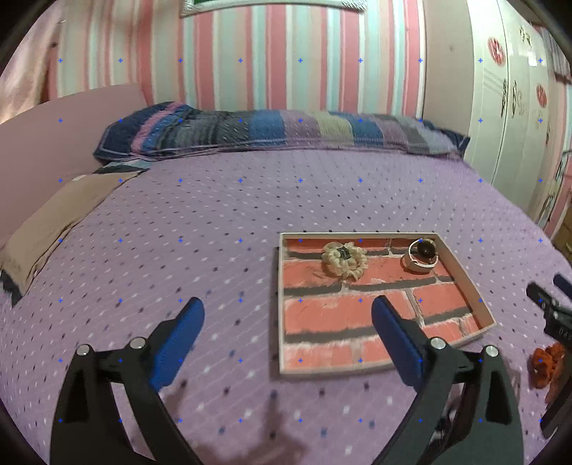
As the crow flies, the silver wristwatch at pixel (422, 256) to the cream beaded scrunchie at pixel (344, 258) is 16.3 centimeters.
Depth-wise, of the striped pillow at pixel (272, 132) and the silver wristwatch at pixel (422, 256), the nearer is the silver wristwatch.
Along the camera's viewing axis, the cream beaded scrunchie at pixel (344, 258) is 35.2 centimeters out.
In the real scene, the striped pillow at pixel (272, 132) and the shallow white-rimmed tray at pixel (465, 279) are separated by 93.3 centimeters, point to point.
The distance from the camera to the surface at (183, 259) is 38.0 centimeters.
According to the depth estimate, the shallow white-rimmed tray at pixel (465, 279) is 29.3 centimeters from the camera.
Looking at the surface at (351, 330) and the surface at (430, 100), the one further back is the surface at (430, 100).
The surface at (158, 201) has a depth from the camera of 57.0 centimeters.
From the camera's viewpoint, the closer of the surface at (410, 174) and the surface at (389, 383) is the surface at (389, 383).
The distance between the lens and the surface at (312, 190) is 59.3 centimeters.
